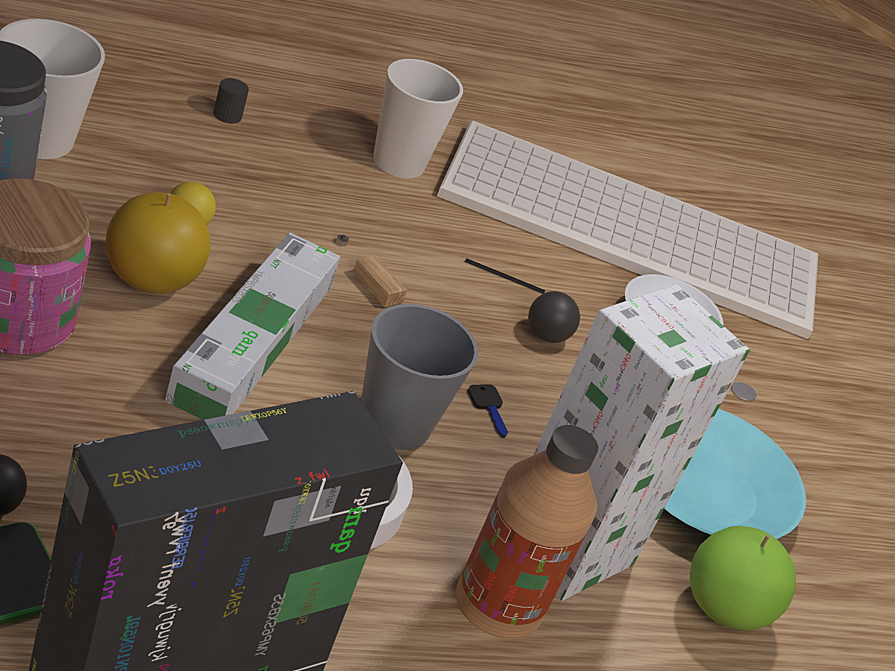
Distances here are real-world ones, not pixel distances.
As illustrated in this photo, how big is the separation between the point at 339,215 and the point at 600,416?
0.42 metres

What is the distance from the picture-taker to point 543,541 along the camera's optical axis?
1.01m

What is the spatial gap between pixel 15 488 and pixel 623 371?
38.9 centimetres

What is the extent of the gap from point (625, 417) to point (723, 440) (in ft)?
0.93

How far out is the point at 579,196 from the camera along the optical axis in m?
1.49

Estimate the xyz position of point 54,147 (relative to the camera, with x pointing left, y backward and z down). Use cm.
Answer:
(32.2, -131.1, -15.5)

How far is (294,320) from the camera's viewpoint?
3.981ft

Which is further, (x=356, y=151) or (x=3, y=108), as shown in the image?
(x=356, y=151)

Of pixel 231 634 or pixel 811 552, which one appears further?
pixel 811 552

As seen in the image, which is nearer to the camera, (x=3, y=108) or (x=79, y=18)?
(x=3, y=108)

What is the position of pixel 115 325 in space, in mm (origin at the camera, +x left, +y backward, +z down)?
(247, -1188, -7)

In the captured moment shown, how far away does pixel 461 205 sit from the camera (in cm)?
143.9

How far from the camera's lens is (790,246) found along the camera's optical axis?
1.52 meters

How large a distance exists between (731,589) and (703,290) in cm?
40.3

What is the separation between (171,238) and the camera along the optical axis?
1183 mm

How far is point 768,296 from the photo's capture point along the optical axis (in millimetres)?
1449

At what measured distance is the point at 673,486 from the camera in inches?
43.30
